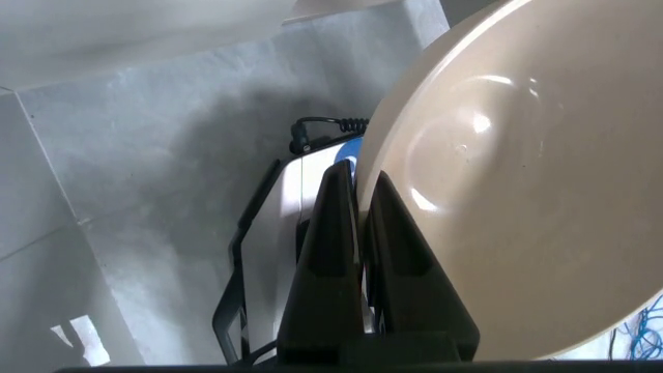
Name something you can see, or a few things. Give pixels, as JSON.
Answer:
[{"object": "bowl", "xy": [519, 187]}]

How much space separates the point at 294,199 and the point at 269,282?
0.138m

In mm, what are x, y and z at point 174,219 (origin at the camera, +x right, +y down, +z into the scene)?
(-311, 57, 682)

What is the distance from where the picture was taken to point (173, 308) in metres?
0.717

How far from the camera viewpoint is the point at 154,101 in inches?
25.01

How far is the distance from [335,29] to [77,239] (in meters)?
0.662

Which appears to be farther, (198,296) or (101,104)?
(198,296)

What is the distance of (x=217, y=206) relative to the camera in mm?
713

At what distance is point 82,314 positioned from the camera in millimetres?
545

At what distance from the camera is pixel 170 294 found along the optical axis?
0.710m

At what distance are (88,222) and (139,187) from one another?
109mm

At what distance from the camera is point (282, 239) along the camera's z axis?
53.2 centimetres

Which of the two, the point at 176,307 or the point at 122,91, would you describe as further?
the point at 176,307

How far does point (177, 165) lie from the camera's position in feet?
2.199

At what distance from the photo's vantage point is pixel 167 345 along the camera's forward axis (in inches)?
28.68

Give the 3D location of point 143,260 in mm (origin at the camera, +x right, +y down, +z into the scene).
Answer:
(-370, 139, 672)

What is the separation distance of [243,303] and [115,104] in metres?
0.427

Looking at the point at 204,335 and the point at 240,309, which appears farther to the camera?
the point at 204,335
